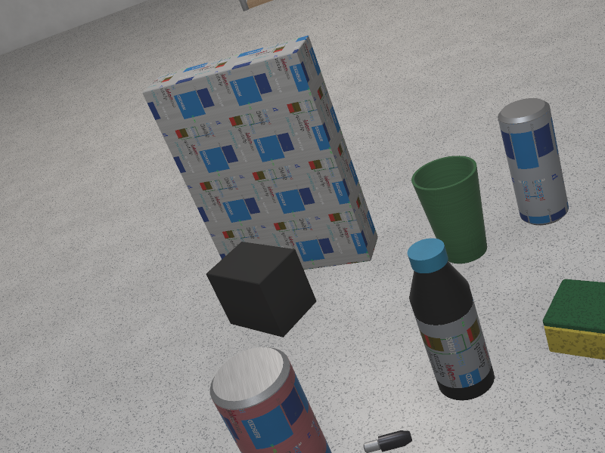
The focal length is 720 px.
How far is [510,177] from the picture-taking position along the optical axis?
0.91 metres

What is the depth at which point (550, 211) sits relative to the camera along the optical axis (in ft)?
2.57

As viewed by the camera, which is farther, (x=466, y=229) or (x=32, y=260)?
(x=32, y=260)

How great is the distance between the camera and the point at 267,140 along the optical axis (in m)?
0.80

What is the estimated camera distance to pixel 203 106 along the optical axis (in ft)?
2.60

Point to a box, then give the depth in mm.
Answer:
[262,288], 754 mm

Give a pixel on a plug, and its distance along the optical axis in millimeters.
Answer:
(389, 442), 595 millimeters

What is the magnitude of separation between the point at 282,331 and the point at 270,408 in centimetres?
25.1

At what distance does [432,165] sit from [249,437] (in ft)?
1.25

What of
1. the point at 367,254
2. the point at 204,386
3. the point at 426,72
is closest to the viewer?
the point at 204,386

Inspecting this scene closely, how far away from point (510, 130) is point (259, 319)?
335 millimetres

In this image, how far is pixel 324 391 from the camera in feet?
2.27

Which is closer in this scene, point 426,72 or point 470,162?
point 470,162

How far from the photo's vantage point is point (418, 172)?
2.563 feet

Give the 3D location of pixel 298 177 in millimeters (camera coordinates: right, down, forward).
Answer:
(-5, -56, 813)

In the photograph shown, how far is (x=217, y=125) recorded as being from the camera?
0.80m

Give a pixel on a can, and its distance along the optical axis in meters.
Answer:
(534, 161), 0.754 meters

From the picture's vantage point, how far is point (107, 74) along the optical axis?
2.26m

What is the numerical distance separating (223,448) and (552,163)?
1.455ft

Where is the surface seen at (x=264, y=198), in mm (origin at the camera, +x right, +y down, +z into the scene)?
(-45, -33, 842)
